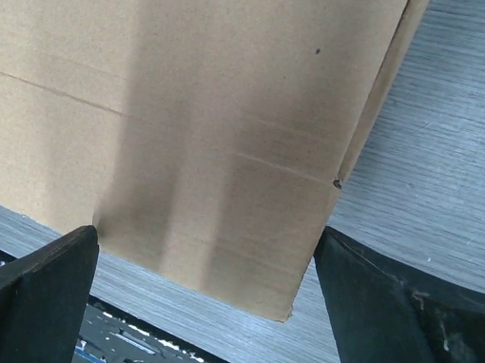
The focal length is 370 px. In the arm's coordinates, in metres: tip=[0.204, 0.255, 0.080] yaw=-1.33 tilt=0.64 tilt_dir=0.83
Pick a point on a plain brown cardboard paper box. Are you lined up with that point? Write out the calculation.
Plain brown cardboard paper box: pixel (184, 102)
Where the gripper would land if lowered straight down: (201, 231)
Error right in the image ≈ -0.002 m
Error up in the image ≈ 0.052 m
Image right, in the arm's axes = (cos(yaw), sin(yaw)) = (cos(-1.33), sin(-1.33)) = (0.238, -0.971)
Image up, in the arm's axes = (-sin(yaw), cos(yaw)) = (0.971, 0.238)
Move = error right · image right + error up · image up = -0.002 · (0.238, -0.971) + 0.052 · (0.971, 0.238) = (0.050, 0.014) m
Target = tip + move = (0.204, 0.255) + (0.050, 0.014) = (0.254, 0.269) m
Distance to move = √(0.050² + 0.014²) = 0.052 m
Lined up (within 0.02 m)? 0.052 ≥ 0.02, so no
